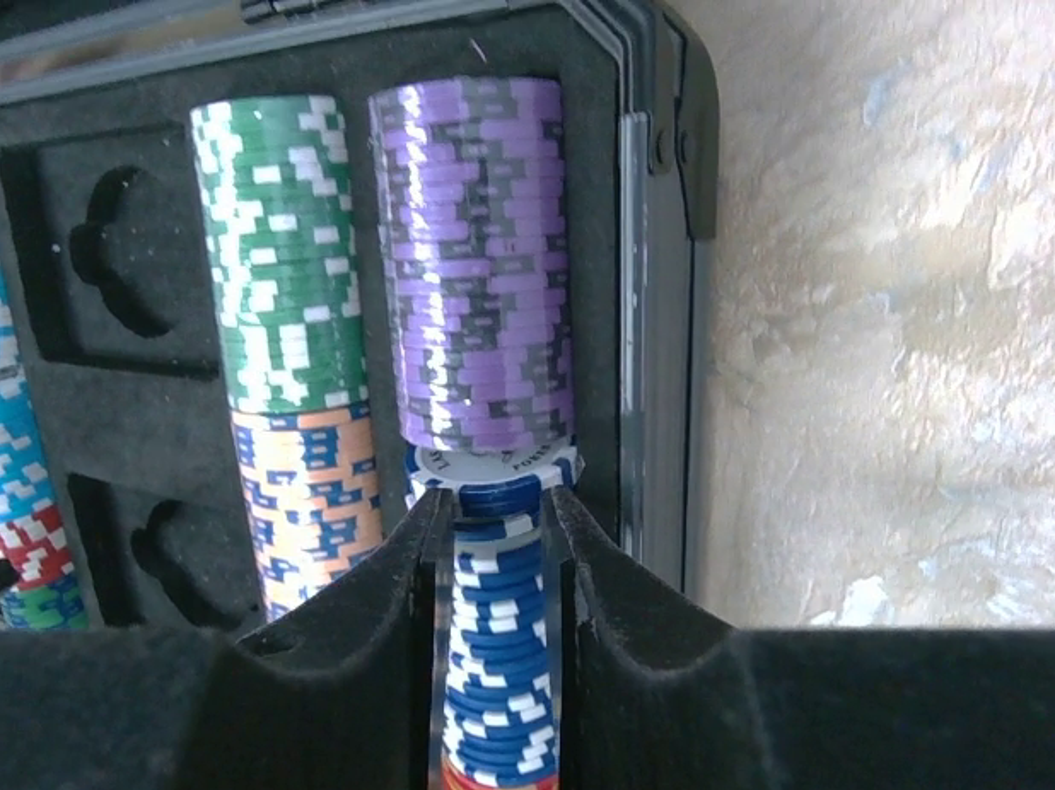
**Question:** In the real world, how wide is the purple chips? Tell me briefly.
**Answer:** 35 mm wide.

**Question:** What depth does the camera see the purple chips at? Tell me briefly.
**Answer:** Around 134 mm.

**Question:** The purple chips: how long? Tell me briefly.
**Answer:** around 68 mm

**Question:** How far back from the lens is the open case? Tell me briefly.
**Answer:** Close to 139 mm.

